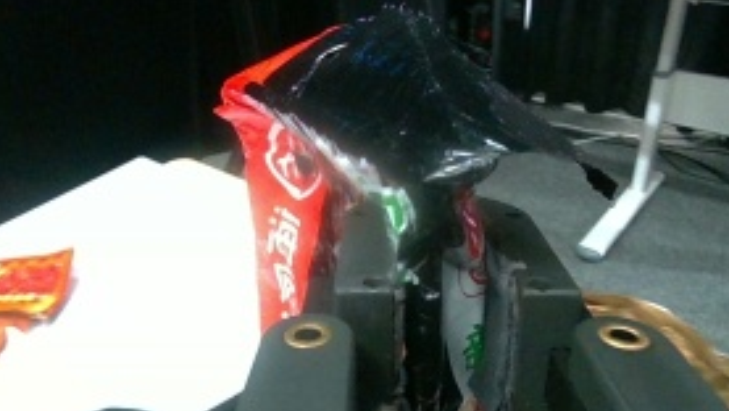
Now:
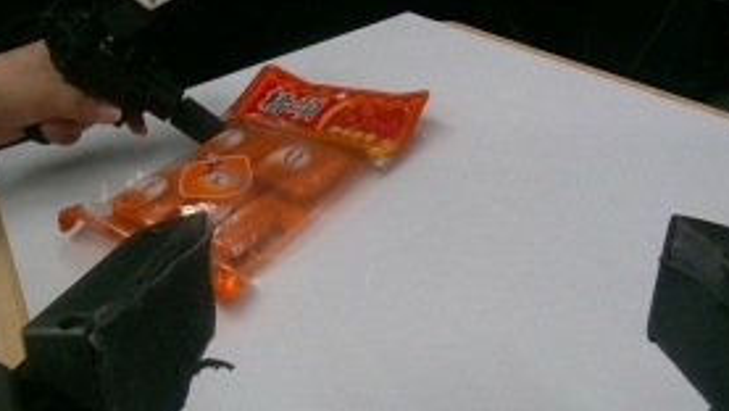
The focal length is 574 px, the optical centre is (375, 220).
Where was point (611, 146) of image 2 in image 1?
hidden
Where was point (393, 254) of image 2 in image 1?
out of view
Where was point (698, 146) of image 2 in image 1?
hidden
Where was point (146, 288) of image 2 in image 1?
on the gripper
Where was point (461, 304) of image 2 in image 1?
out of view
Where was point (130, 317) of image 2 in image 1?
on the gripper
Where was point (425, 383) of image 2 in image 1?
out of view
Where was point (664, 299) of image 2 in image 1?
on the gripper
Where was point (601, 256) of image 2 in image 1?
out of view
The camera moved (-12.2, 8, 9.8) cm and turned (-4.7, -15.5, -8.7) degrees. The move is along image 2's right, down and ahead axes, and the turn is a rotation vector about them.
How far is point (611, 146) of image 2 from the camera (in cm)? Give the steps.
Match in image 1: hidden, so can't triangulate
Depth by eye ≈ 43.6 cm
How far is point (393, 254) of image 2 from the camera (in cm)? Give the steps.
Match in image 1: out of view, so can't triangulate
Depth by eye ≈ 36.4 cm
